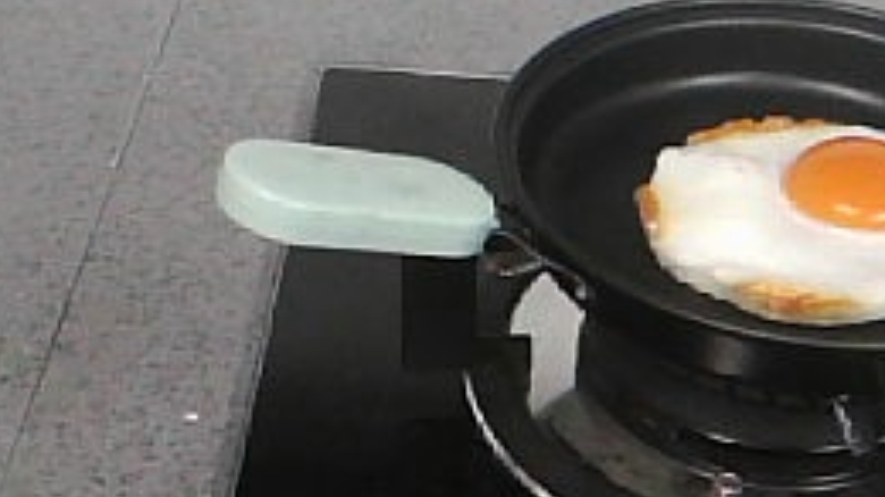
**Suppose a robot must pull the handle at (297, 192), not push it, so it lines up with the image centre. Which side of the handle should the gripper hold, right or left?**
right

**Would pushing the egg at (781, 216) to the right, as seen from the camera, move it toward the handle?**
no

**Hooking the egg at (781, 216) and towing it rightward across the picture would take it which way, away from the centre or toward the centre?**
away from the centre

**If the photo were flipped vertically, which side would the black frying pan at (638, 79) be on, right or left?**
right

